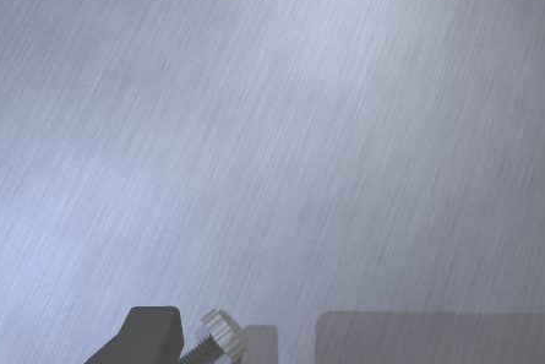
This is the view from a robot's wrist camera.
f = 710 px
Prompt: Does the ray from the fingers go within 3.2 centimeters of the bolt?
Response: nope

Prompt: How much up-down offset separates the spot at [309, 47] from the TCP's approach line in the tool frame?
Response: 1.5 centimeters up

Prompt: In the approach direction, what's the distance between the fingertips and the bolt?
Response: 5.4 centimeters

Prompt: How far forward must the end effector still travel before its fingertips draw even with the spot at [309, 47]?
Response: 11.8 centimeters

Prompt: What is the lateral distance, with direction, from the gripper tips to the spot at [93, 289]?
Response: 7.8 centimeters to the left

